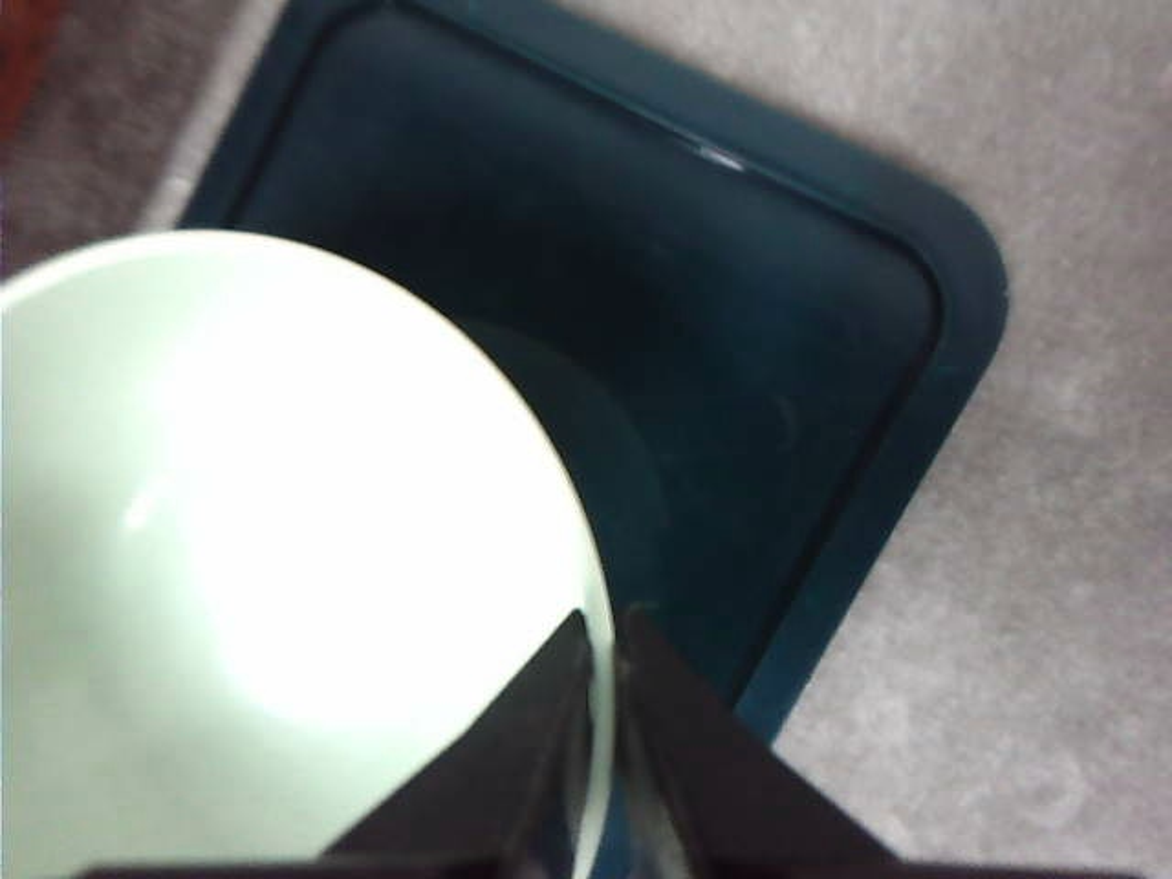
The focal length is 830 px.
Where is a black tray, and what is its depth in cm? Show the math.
Pixel: (742, 315)
Edge pixels: (236, 112), (909, 496)
Size in pixels = √((909 - 236)² + (496 - 112)²) = 775 px
Physical size ≈ 15.7 cm
Depth = focal length × physical size / size in pixels = 830 × 15.7 / 775 = 16.8 cm
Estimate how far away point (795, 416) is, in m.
0.161
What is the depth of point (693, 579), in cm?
16.4
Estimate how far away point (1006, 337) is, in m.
0.160
